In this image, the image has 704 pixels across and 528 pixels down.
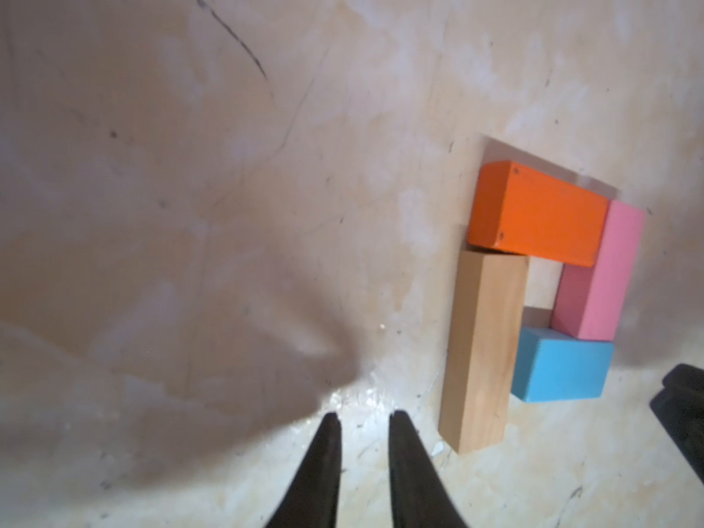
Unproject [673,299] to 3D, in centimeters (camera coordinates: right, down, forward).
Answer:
(21.2, 2.2, 18.7)

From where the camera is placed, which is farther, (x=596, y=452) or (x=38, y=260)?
(x=596, y=452)

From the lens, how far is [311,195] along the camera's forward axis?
9.2cm

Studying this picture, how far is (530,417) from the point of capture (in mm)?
151

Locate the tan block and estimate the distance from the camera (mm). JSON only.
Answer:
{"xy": [482, 348], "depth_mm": 112}

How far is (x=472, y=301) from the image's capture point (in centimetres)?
11.0

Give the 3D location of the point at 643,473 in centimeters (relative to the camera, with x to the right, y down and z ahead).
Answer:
(21.4, 14.4, 21.0)

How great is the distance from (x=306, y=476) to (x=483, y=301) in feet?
0.258

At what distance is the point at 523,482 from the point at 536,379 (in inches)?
2.83

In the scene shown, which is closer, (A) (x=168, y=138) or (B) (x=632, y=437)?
(A) (x=168, y=138)

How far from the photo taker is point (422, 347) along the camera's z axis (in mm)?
118

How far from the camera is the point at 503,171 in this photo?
0.103 meters

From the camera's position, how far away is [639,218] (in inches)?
5.26

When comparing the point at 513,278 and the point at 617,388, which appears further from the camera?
the point at 617,388

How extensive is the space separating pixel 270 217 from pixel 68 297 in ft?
0.168

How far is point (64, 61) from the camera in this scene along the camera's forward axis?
6.8cm

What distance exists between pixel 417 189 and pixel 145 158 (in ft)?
0.265

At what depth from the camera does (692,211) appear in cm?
18.0
